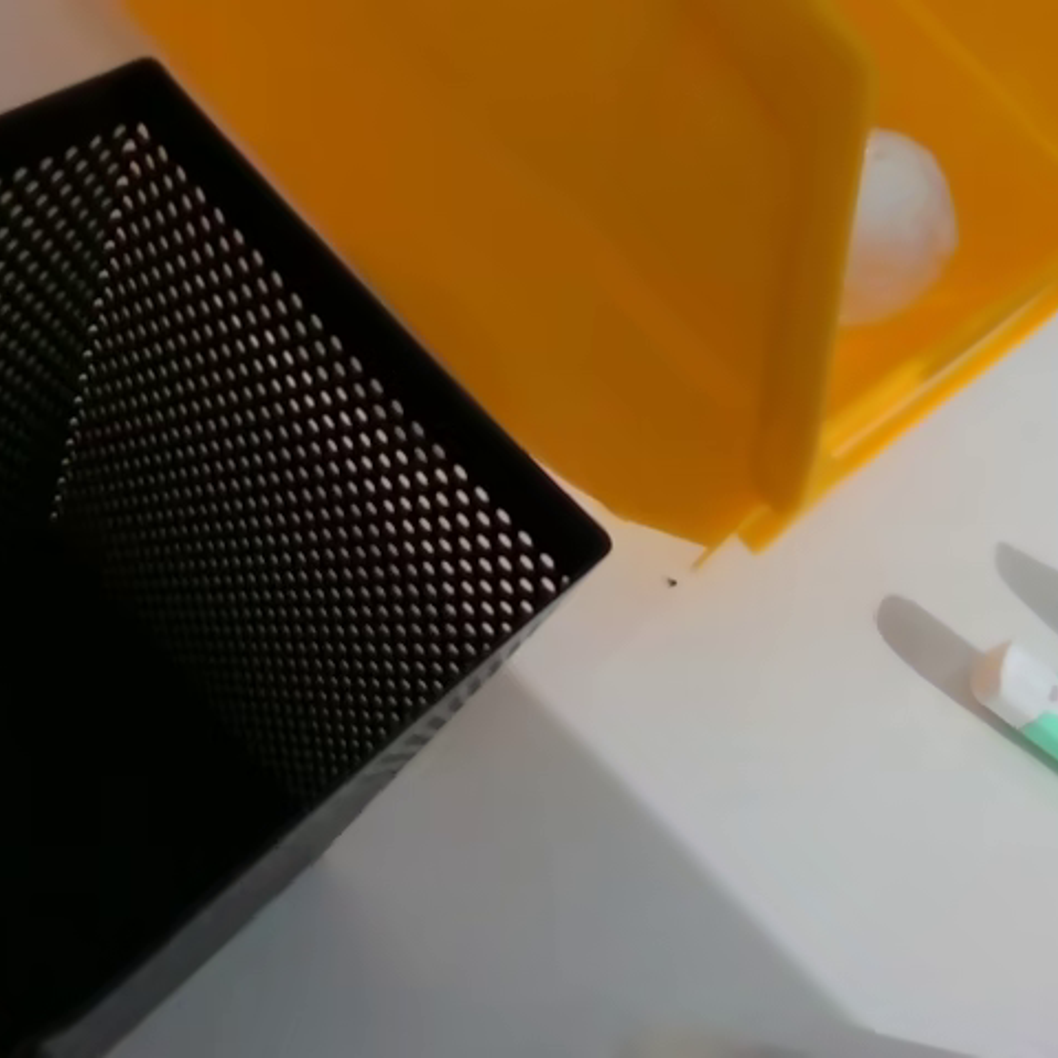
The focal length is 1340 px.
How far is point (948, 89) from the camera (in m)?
0.30
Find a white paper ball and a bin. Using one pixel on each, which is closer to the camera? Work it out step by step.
White paper ball: pixel (904, 214), depth: about 27.9 cm
Bin: pixel (139, 545), depth: about 20.4 cm
Compare the depths: 20.4 < 27.9
Answer: bin
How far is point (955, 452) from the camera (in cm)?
31.9
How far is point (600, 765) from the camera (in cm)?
24.6
